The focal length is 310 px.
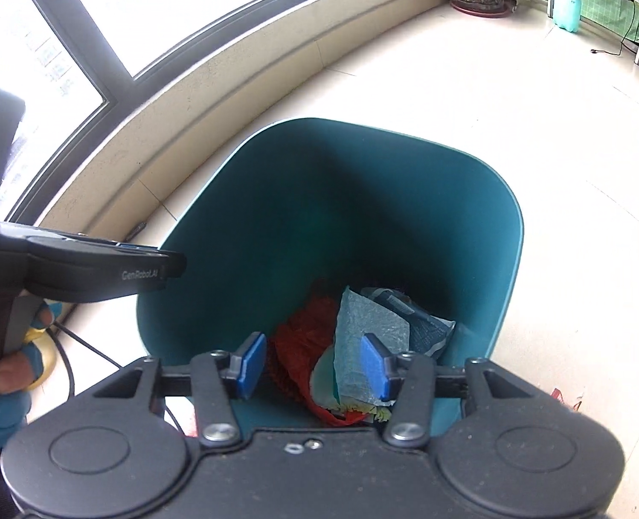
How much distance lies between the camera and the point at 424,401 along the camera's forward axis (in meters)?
0.07

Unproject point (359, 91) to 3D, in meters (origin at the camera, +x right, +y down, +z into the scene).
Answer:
(0.099, -0.411, 0.695)

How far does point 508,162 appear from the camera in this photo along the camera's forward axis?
51.9cm

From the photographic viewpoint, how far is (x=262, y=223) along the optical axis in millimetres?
272

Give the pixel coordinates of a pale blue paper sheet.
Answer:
(364,325)

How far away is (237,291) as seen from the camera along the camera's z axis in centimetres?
27.6

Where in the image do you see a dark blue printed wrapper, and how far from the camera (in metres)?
(428, 321), 0.340 metres

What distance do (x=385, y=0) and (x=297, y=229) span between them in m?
0.94

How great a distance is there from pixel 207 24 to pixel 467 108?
620 mm

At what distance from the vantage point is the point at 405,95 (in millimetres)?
659

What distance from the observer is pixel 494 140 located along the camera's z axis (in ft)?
1.80

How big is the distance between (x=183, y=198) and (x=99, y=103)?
0.962 ft

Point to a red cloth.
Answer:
(303, 338)

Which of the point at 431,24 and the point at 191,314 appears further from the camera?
the point at 431,24

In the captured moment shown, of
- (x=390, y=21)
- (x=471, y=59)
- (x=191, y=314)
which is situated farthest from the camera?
(x=390, y=21)

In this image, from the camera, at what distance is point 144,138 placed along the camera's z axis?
534 mm

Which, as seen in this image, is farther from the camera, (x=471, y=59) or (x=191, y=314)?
(x=471, y=59)

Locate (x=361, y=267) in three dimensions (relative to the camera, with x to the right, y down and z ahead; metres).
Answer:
(0.052, 0.010, 0.397)

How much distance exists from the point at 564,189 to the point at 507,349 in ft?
1.13

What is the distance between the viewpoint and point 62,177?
45.9 centimetres

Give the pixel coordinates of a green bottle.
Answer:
(567,6)
